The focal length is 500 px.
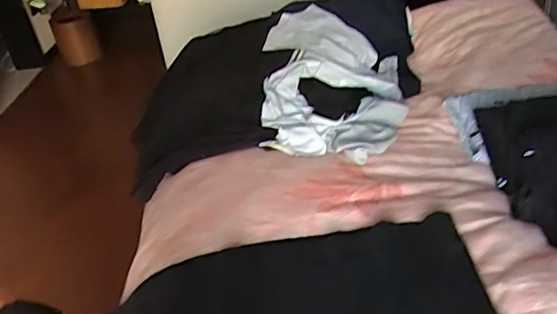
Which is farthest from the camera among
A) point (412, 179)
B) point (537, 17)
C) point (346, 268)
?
point (537, 17)

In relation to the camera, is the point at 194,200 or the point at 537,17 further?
the point at 537,17

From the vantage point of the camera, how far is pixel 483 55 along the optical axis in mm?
1037

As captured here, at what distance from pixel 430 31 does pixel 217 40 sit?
18.95 inches

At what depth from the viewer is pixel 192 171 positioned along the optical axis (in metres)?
0.871

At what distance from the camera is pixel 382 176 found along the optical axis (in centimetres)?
76.1

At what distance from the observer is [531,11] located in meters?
1.152

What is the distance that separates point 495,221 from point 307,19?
60.1cm

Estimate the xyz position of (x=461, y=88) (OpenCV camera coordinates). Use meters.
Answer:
(0.356, -0.133, 0.963)

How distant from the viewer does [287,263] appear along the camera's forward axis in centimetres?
64.3

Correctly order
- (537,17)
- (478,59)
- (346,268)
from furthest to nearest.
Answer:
1. (537,17)
2. (478,59)
3. (346,268)

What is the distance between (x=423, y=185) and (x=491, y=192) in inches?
4.09

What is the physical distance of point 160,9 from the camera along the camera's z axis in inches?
71.66

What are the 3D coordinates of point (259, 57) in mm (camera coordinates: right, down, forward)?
(-38, -203, 1037)

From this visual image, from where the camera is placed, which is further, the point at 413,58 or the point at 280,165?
the point at 413,58

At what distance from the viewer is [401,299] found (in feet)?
1.879

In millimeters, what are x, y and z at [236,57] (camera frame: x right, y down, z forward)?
(-87, -209, 1070)

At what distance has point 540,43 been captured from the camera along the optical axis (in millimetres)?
1041

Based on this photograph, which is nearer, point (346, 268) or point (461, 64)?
point (346, 268)

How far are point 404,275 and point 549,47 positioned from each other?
0.710 m

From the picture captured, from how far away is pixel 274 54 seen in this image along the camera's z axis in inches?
39.79

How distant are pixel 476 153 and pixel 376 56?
11.90 inches

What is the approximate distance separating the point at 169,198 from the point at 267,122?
0.211m
